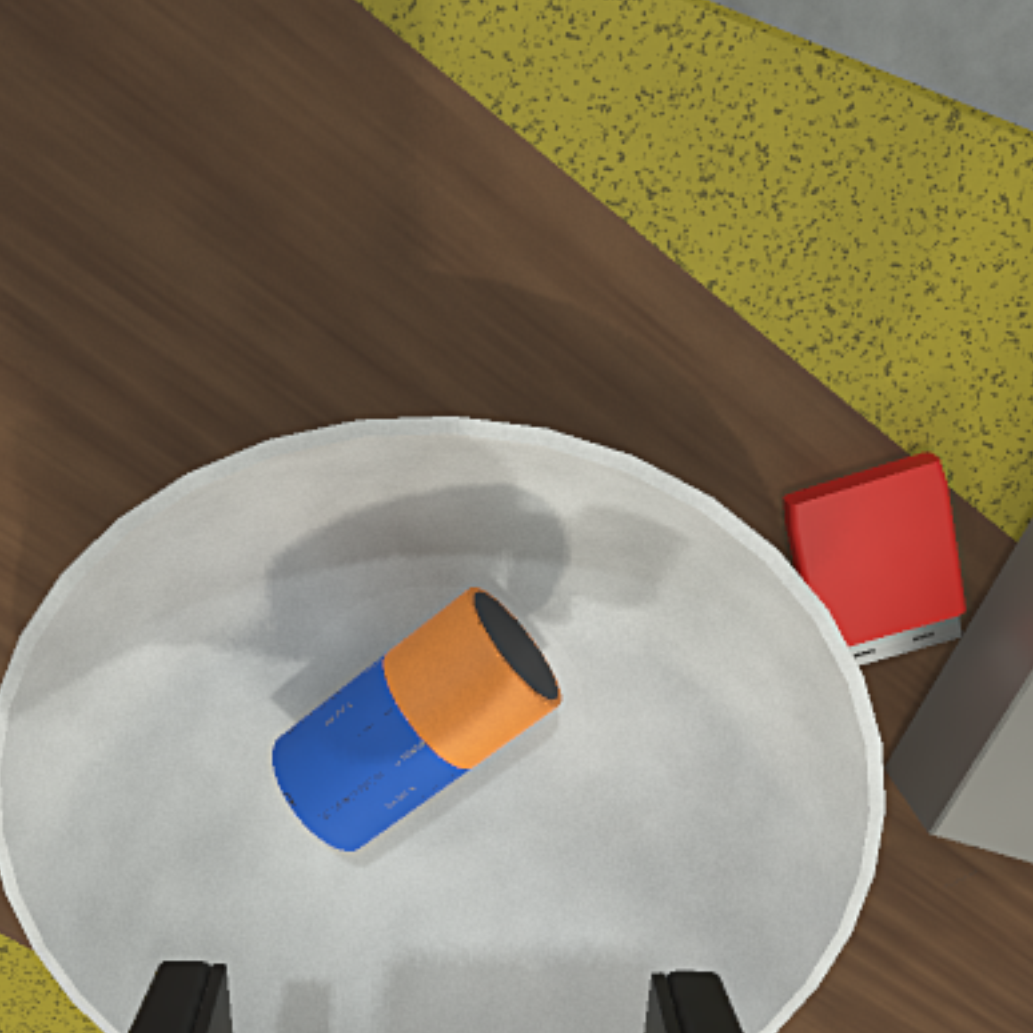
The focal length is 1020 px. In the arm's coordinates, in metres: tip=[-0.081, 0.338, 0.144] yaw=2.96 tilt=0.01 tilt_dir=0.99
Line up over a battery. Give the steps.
Battery: at (415, 722)
Where the gripper would land: (442, 743)
Offset right in the picture ~ -0.006 m
Offset up in the picture ~ 0.005 m
Picture right, in the arm's axes = (cos(yaw), sin(yaw)) = (cos(2.96), sin(2.96)) = (-0.984, 0.181)
Picture up, in the arm's axes = (-sin(yaw), cos(yaw)) = (-0.181, -0.984)
Move = offset right * picture right + offset up * picture up = -0.006 * (-0.984, 0.181) + 0.005 * (-0.181, -0.984) = (0.005, -0.006) m
New position = tip + move = (-0.081, 0.338) + (0.005, -0.006) = (-0.076, 0.332) m
Distance to move = sqrt(0.005**2 + (-0.006)**2) = 0.008 m
Lined up before moving (within 0.02 m)? 0.008 < 0.02, so yes
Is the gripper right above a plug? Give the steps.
Plug: at (882, 556)
Where the gripper would land: (442, 743)
Offset right in the picture ~ 0.100 m
Offset up in the picture ~ 0.034 m
Picture right, in the arm's axes = (cos(yaw), sin(yaw)) = (cos(2.96), sin(2.96)) = (-0.984, 0.181)
Picture up, in the arm's axes = (-sin(yaw), cos(yaw)) = (-0.181, -0.984)
Move = offset right * picture right + offset up * picture up = 0.100 * (-0.984, 0.181) + 0.034 * (-0.181, -0.984) = (-0.105, -0.015) m
New position = tip + move = (-0.081, 0.338) + (-0.105, -0.015) = (-0.186, 0.323) m
Distance to move = sqrt((-0.105)**2 + (-0.015)**2) = 0.106 m
Lined up (within 0.02 m)? 0.106 >= 0.02, so no
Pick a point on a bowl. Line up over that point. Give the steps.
Bowl: at (511, 871)
Where the gripper would land: (442, 743)
Offset right in the picture ~ 0.019 m
Offset up in the picture ~ -0.060 m
Picture right, in the arm's axes = (cos(yaw), sin(yaw)) = (cos(2.96), sin(2.96)) = (-0.984, 0.181)
Picture up, in the arm's axes = (-sin(yaw), cos(yaw)) = (-0.181, -0.984)
Move = offset right * picture right + offset up * picture up = 0.019 * (-0.984, 0.181) + (-0.060) * (-0.181, -0.984) = (-0.008, 0.062) m
New position = tip + move = (-0.081, 0.338) + (-0.008, 0.062) = (-0.089, 0.400) m
Distance to move = sqrt((-0.008)**2 + 0.062**2) = 0.063 m
Lined up before moving (within 0.02 m)? 0.063 >= 0.02, so no
